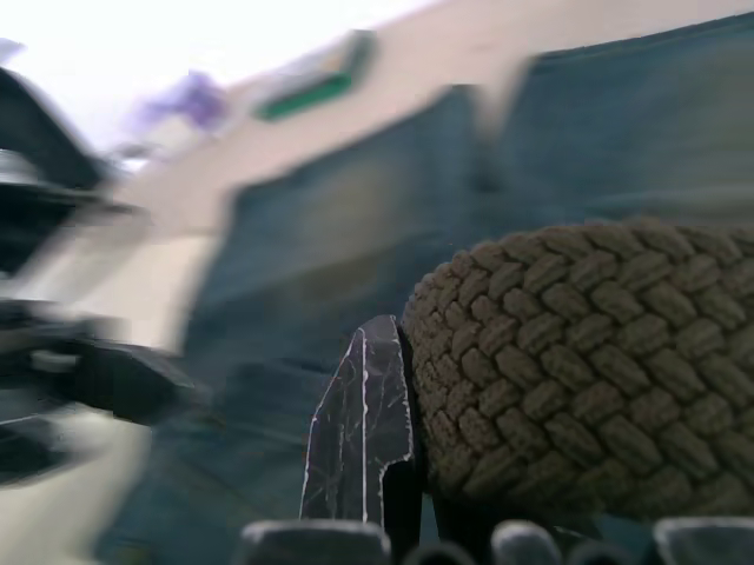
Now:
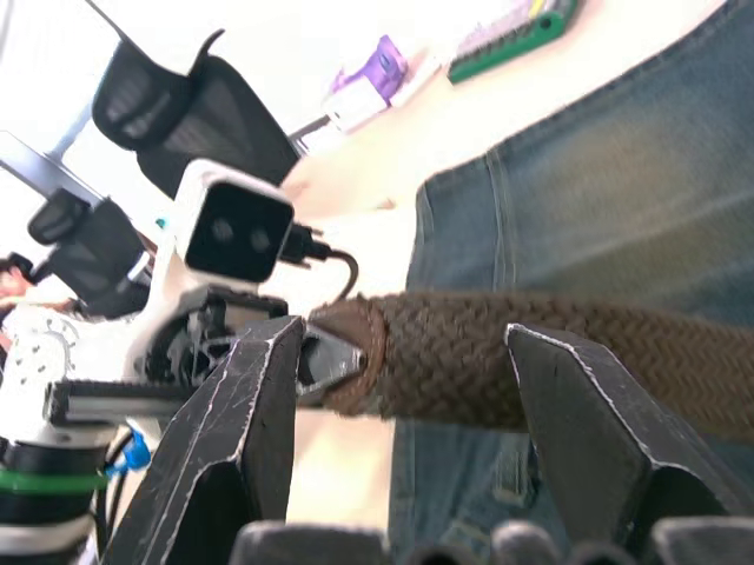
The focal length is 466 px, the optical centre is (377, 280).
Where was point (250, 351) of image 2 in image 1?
on the gripper
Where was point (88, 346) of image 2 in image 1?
out of view
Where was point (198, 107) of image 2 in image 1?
out of view
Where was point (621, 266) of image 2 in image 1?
[372, 271]
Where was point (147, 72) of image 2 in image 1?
out of view
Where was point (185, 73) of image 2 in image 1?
out of view
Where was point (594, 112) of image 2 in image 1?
[367, 155]
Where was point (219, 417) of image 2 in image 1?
on the gripper
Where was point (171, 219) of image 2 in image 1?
out of view
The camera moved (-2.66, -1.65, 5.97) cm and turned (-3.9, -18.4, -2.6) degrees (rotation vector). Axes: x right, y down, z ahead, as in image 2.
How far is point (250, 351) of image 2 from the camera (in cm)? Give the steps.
Match in image 1: it moves with the camera, so can't triangulate
Estimated depth ≈ 7.6 cm
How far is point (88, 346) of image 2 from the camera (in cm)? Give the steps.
Match in image 1: out of view, so can't triangulate
Estimated depth ≈ 22.1 cm
